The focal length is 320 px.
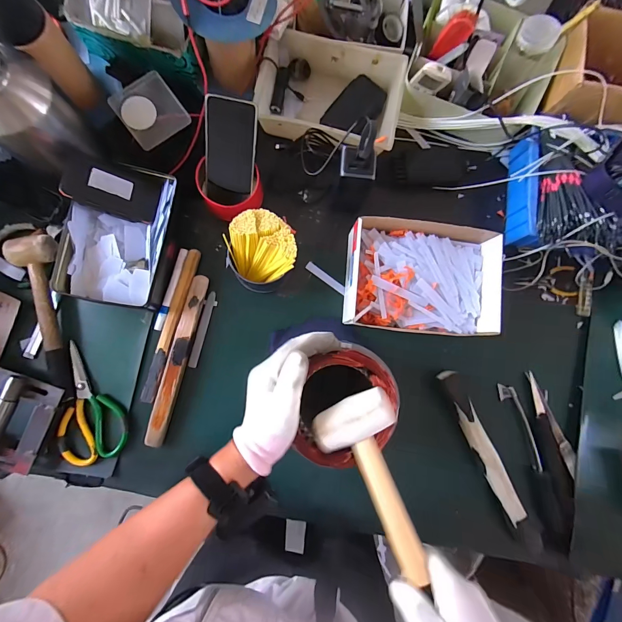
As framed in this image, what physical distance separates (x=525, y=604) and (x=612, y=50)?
1.32m

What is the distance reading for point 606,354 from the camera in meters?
0.60

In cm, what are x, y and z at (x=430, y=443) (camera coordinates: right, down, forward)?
(20.7, 22.9, 55.8)

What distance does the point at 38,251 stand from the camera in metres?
0.49

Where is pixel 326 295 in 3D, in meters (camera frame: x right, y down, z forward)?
(0.029, -0.028, 0.575)

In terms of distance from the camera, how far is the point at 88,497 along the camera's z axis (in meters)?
1.18

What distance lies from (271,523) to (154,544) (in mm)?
632

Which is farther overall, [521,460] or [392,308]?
[521,460]

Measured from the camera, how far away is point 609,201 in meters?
0.49

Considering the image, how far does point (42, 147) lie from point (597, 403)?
1009 millimetres

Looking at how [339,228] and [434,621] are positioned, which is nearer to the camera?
[434,621]

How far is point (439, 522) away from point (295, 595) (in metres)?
0.28

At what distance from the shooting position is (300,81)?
24.11 inches

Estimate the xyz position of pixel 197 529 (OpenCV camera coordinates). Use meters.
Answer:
(-0.108, 0.208, 0.307)

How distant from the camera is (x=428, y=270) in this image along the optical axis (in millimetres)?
538

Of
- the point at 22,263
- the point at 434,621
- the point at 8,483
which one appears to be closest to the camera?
the point at 434,621

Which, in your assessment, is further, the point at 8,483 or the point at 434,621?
the point at 8,483

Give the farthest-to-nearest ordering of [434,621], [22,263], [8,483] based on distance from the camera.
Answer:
1. [8,483]
2. [22,263]
3. [434,621]

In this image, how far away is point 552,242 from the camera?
52.1cm

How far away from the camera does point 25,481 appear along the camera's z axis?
3.770ft

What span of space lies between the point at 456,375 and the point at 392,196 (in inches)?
13.83

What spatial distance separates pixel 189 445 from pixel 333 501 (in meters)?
0.26

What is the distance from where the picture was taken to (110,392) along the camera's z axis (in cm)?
52.6
